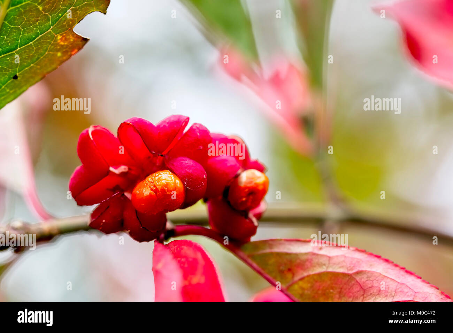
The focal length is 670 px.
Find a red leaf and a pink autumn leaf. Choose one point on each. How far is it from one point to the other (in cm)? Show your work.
Red leaf: at (185, 273), depth ~ 8.0 cm
Pink autumn leaf: at (276, 94), depth ~ 13.8 cm
Gap in the image plane ~ 3.1 cm
Depth gap = 13.8 - 8.0 = 5.8 cm
Straight-line distance = sqrt(gap in the image plane**2 + depth gap**2) = sqrt(3.1**2 + 5.8**2) = 6.6 cm
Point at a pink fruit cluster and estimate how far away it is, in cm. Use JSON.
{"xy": [166, 177], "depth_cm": 7.9}
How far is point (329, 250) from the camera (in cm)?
8.5
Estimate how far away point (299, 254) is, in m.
0.085
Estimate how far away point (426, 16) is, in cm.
10.3
